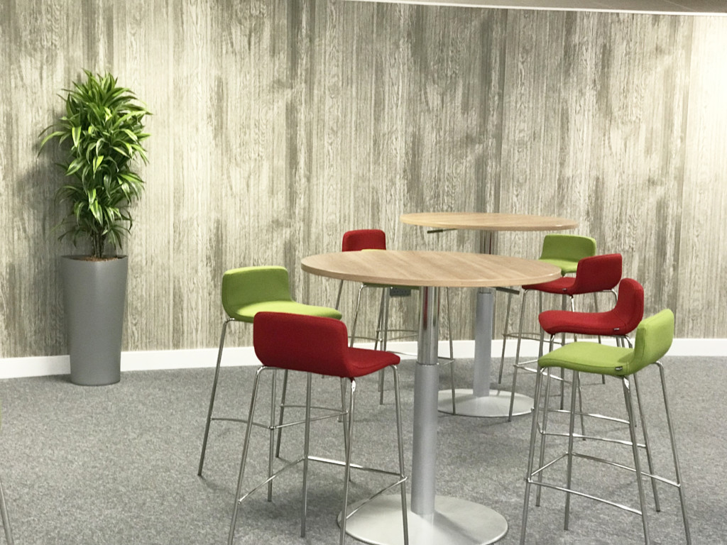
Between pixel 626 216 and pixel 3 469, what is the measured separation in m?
4.93

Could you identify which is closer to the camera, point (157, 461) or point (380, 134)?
point (157, 461)

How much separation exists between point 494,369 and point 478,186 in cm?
142

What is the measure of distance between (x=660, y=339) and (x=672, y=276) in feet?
13.4

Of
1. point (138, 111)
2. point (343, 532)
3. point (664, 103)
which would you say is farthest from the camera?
point (664, 103)

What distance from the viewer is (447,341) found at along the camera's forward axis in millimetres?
6832

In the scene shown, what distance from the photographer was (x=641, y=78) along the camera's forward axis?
6.86 meters

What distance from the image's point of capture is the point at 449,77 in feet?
21.7

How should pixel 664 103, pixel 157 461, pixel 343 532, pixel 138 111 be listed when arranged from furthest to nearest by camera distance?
pixel 664 103 → pixel 138 111 → pixel 157 461 → pixel 343 532

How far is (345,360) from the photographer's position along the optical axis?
118 inches

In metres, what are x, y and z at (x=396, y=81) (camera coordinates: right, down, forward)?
(0.25, -1.42, 6.52)

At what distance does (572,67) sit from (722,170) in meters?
1.49

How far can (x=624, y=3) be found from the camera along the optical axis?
22.4 ft

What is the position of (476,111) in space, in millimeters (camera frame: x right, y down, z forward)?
(860, -1234, 6688)

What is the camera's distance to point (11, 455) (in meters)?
4.30

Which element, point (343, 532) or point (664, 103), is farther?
point (664, 103)

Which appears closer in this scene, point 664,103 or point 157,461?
point 157,461

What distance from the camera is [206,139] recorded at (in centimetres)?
621

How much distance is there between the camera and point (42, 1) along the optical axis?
5750mm

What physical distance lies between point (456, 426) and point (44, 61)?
3577 millimetres

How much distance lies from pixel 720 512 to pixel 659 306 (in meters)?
3.46

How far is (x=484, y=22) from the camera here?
6609 millimetres

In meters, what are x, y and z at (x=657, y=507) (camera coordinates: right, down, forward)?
(1.28, 1.02, 3.80)
